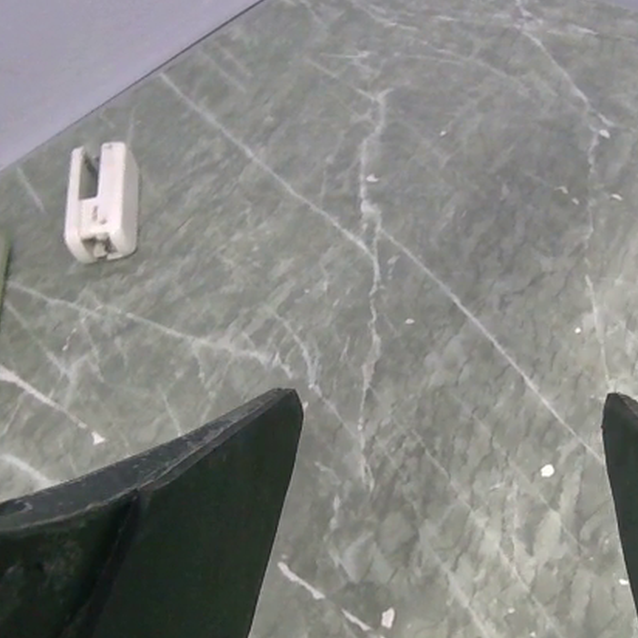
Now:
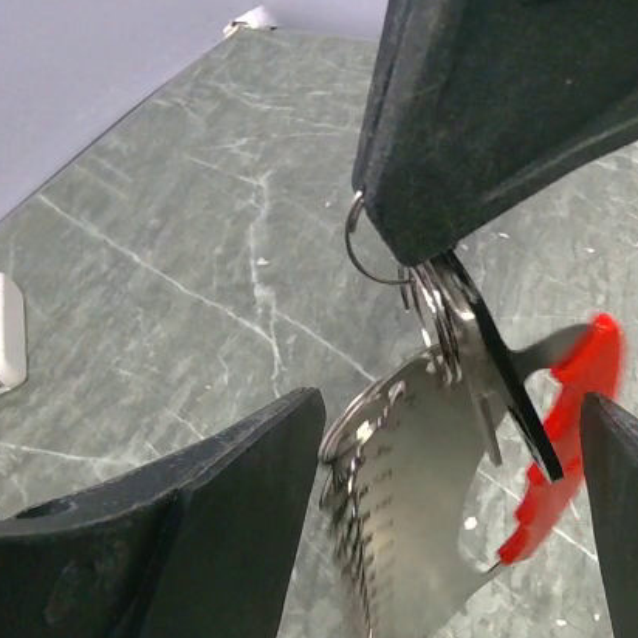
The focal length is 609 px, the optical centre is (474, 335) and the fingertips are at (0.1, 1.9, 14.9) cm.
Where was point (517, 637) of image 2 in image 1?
[579, 586]
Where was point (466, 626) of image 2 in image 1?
[531, 566]
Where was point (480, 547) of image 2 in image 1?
[554, 496]
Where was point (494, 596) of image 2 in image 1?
[562, 544]
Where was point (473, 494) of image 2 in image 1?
[553, 443]
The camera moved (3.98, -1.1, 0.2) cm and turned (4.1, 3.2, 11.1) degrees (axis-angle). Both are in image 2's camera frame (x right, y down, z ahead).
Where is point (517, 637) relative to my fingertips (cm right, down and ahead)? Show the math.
Match in image 1: (579, 586)
Lens distortion: small
Without the rotation = (579, 586) rotated by (-4.1, -3.2, -11.1) degrees = (599, 613)
Disparity in x = 599 - 517 = 82 px
Pixels from centre = 599 - 474 = 125 px
Depth = (focal length * move right - pixels from centre * move ahead) / disparity = (609 * 3.98 - 125 * 0.2) / 82 = (2423.82 - 25) / 82 = 2398.82 / 82 = 29.3 cm
Right of the camera = (x - centre x) * depth / focal length = (517 - 474) * 29.3 / 609 = 2.1 cm
Down from the camera = (y - centre y) * depth / focal length = (637 - 335) * 29.3 / 609 = 14.5 cm
Offset = (right, down, depth) - fingertips = (2.1, 14.5, 29.3) - (0.1, 1.9, 14.9) = (2.0, 12.6, 14.4) cm
Between the fingers? no
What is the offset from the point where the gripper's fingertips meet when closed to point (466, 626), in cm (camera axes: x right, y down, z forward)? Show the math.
Match in image 1: (531, 566)
Lens distortion: small
Without the rotation = (531, 566) rotated by (-4.1, -3.2, -11.1) degrees = (547, 603)
Disparity in x = 547 - 466 = 81 px
Pixels from centre = 547 - 474 = 73 px
Depth = (focal length * move right - pixels from centre * move ahead) / disparity = (609 * 3.98 - 73 * 0.2) / 81 = (2423.82 - 14.6) / 81 = 2409.22 / 81 = 29.7 cm
Right of the camera = (x - centre x) * depth / focal length = (466 - 474) * 29.7 / 609 = -0.4 cm
Down from the camera = (y - centre y) * depth / focal length = (626 - 335) * 29.7 / 609 = 14.2 cm
Offset = (right, down, depth) - fingertips = (-0.4, 14.2, 29.7) - (0.1, 1.9, 14.9) = (-0.5, 12.3, 14.8) cm
Between the fingers? no
